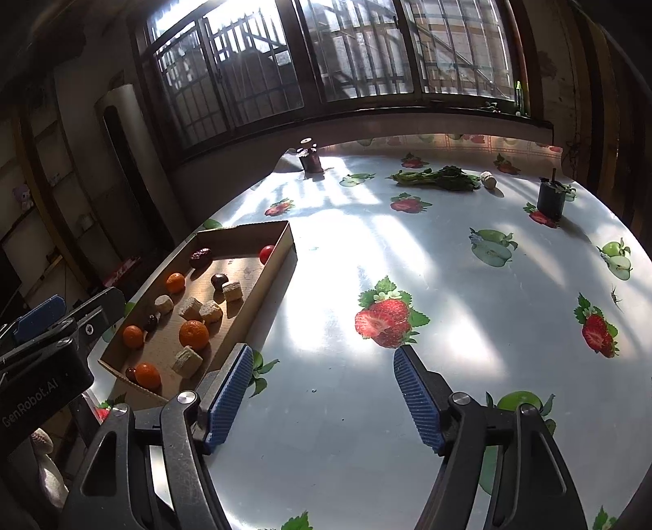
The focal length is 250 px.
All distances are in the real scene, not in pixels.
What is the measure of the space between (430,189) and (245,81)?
1.653m

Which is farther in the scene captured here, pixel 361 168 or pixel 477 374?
pixel 361 168

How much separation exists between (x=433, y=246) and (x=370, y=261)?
90mm

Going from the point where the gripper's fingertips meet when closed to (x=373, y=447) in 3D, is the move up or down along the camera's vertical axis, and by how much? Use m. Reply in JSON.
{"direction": "down", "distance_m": 0.087}

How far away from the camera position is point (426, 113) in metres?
0.962

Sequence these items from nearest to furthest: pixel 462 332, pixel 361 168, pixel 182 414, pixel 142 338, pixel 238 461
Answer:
pixel 182 414 → pixel 238 461 → pixel 462 332 → pixel 142 338 → pixel 361 168

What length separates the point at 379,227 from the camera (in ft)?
1.216

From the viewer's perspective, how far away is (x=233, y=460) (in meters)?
0.162

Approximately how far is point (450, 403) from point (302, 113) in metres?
1.630

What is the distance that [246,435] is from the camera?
0.179 metres

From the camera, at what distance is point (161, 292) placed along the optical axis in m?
0.352

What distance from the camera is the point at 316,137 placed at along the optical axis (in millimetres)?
1253

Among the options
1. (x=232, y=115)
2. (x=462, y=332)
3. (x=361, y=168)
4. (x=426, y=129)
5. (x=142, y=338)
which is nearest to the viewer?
(x=462, y=332)

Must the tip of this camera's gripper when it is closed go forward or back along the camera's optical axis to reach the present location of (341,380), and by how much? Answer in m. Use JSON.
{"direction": "forward", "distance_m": 0.075}

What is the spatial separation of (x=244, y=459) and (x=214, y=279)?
0.237 m

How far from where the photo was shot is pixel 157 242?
1736 mm

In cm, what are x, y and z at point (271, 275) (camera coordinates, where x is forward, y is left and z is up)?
(31.8, 6.6, 0.8)

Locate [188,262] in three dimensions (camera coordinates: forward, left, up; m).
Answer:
(0.408, 0.243, 0.035)

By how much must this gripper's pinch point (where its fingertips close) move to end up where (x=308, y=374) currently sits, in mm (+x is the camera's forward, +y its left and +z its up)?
(86, 14, -47)

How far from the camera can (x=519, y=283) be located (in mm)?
226

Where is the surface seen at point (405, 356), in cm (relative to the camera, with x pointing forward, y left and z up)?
(10.3, -3.7, -3.3)

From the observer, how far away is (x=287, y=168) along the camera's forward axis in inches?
28.04

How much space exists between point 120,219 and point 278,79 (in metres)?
1.553

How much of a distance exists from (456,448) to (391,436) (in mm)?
129

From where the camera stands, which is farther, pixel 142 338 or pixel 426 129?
pixel 426 129

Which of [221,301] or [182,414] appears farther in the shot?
[221,301]

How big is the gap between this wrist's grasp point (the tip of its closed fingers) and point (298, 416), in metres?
0.097
